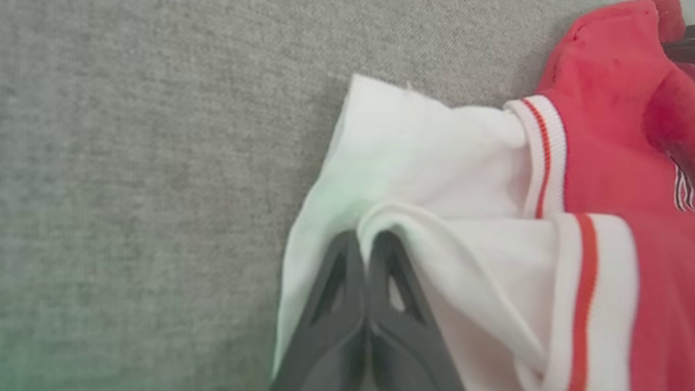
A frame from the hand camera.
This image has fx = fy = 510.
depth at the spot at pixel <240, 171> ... 0.092 m
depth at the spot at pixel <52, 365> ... 0.072 m
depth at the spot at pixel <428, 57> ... 0.131 m
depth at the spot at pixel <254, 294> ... 0.088 m
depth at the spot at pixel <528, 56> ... 0.165 m
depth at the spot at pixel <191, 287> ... 0.083 m
